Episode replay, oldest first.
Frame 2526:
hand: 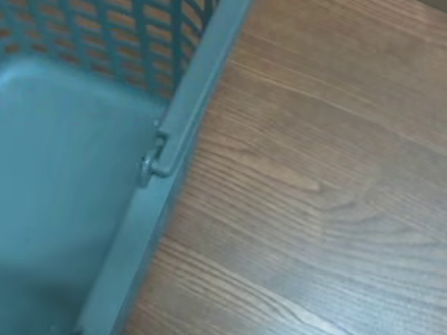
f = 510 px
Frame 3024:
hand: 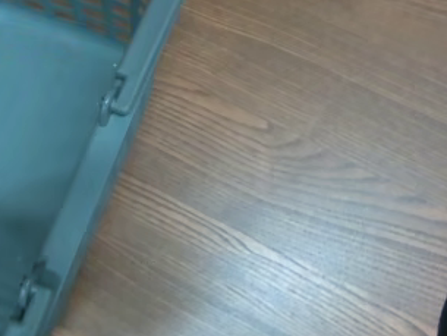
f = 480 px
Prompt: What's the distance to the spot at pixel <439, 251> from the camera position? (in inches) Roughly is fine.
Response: Somewhere near 21 in.

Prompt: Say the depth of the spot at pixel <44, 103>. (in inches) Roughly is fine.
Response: About 20 in from the camera.

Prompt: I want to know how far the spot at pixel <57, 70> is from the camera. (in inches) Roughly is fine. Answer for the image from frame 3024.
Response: About 20 in.

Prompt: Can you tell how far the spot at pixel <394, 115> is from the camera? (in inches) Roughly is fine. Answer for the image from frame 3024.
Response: 22 in.

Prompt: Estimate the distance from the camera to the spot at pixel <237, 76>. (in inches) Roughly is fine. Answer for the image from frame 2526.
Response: Approximately 23 in.

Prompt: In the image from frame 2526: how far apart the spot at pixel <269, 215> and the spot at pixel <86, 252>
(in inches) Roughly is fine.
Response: Roughly 7 in in a straight line.

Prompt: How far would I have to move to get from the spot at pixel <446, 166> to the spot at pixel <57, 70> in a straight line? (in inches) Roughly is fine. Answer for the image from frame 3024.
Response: They're about 17 in apart.

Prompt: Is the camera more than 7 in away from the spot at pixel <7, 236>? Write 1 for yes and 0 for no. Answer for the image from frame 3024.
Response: 1

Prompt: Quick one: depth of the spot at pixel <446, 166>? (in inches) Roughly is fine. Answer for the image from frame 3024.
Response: Roughly 22 in from the viewpoint.

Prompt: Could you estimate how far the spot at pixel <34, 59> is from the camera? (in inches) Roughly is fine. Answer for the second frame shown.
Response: Close to 20 in.

